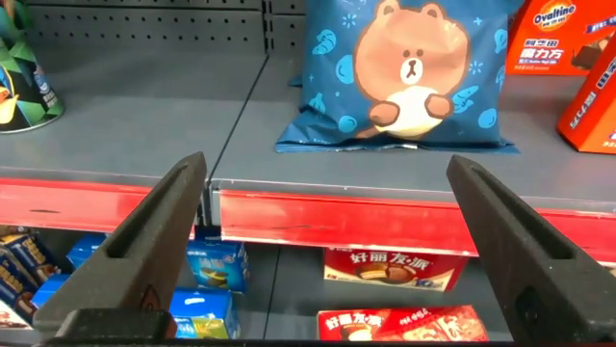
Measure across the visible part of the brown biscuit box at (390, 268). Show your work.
Physical size ≈ 26.7 cm
Edges: (324, 264), (460, 274)
Size in the image = √((460 - 324)² + (274 - 264)²) = 136 px
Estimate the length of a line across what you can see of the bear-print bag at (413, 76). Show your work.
Physical size ≈ 16.6 cm
Edges: (302, 76), (504, 76)
Size in the image = 504 - 302 = 202 px
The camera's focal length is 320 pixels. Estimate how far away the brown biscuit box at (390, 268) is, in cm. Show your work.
Distance from the camera = focal length · physical size / size in the image = 320 · 26.7 / 136 = 62.8 cm
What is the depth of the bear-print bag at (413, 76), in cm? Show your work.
Distance from the camera = focal length · physical size / size in the image = 320 · 16.6 / 202 = 26.3 cm
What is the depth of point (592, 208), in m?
0.234
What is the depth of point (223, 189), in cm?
25.3
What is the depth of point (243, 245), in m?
0.595
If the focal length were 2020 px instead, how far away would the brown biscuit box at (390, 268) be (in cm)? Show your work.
Distance from the camera = focal length · physical size / size in the image = 2020 · 26.7 / 136 = 396.6 cm
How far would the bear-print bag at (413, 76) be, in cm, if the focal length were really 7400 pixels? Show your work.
Distance from the camera = focal length · physical size / size in the image = 7400 · 16.6 / 202 = 608.1 cm
